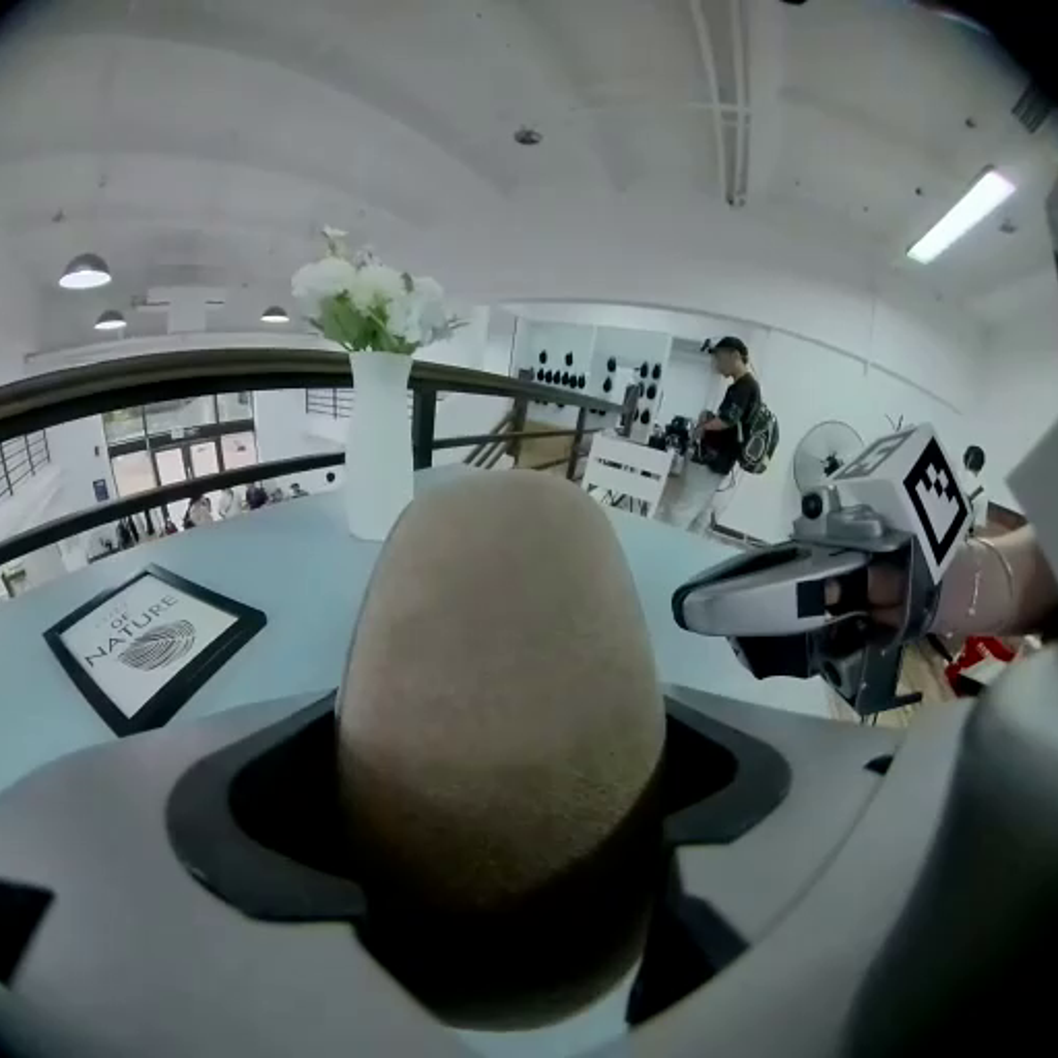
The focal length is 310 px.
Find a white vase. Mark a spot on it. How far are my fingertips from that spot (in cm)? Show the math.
Where the fingertips would meet: at (510, 675), depth ≈ 11.0 cm
White vase: at (377, 490), depth ≈ 38.5 cm
Forward = object depth - fingertip depth = 38.5 - 11.0 = 27.5 cm
Right of the fingertips ≈ -15.1 cm
Down from the fingertips ≈ -10.6 cm
Total distance = sqrt(forward^2 + right^2 + down^2) = sqrt(27.5^2 + (-15.1)^2 + (-10.6)^2) = 33.1 cm
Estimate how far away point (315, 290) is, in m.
0.243
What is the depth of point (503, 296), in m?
3.333
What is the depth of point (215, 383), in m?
0.397
